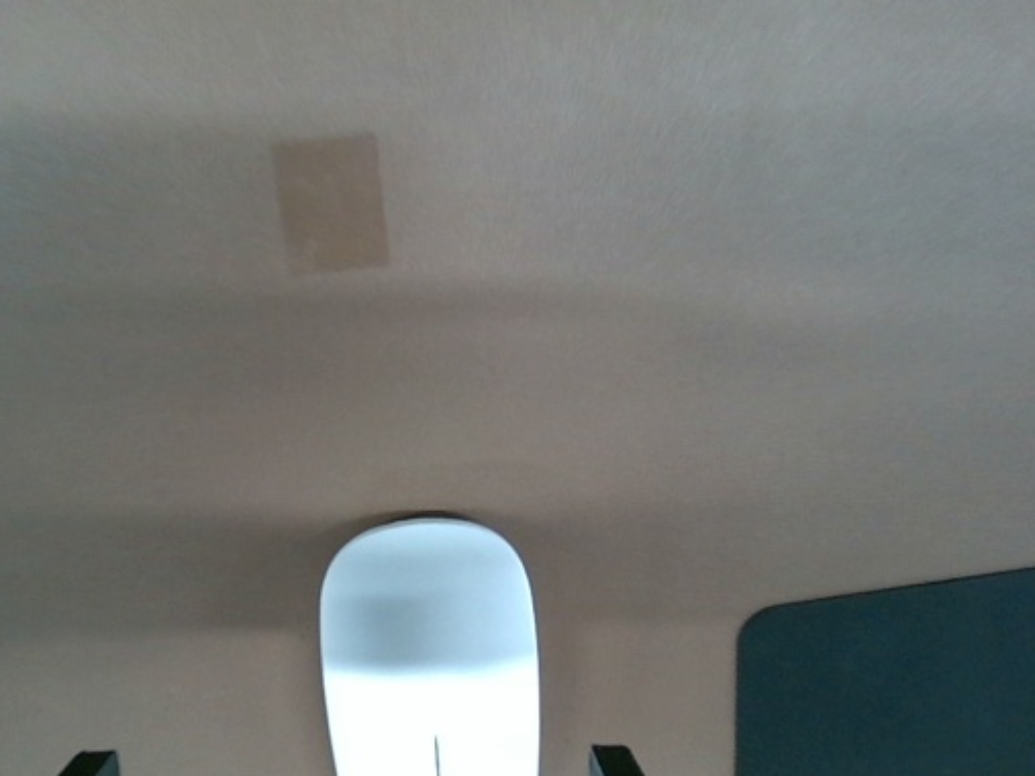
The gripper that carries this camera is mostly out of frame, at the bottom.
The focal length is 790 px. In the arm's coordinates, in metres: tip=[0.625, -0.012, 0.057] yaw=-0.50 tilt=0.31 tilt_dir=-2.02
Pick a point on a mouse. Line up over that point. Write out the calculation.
Mouse: pixel (427, 597)
Going straight down, the gripper lands at: (365, 625)
Gap right in the picture: about 0.017 m
Gap up in the picture: about 0.006 m
Picture right, in the arm's axes = (cos(yaw), sin(yaw)) = (cos(-0.50), sin(-0.50)) = (0.878, -0.479)
Picture up, in the arm's axes = (-sin(yaw), cos(yaw)) = (0.479, 0.878)
Move = gap right * picture right + gap up * picture up = 0.017 * (0.878, -0.479) + 0.006 * (0.479, 0.878) = (0.018, -0.003) m
New position = tip + move = (0.625, -0.012) + (0.018, -0.003) = (0.643, -0.015) m
Length of the move = sqrt(0.018^2 + (-0.003)^2) = 0.018 m
Lined up to begin with (within 0.02 m)? 0.018 < 0.02, so yes
